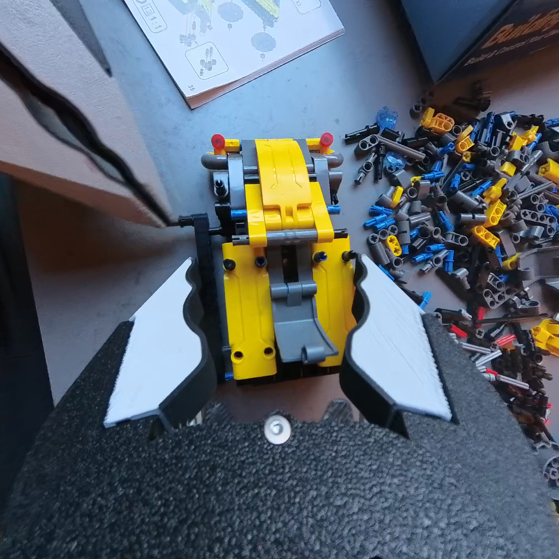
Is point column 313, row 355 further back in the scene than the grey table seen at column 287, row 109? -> no
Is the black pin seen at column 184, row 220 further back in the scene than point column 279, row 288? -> yes
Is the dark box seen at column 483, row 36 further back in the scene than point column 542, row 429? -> no
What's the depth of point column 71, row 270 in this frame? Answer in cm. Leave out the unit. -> 14.4
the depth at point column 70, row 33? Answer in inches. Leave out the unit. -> 3.5
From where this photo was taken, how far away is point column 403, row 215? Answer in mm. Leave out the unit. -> 164
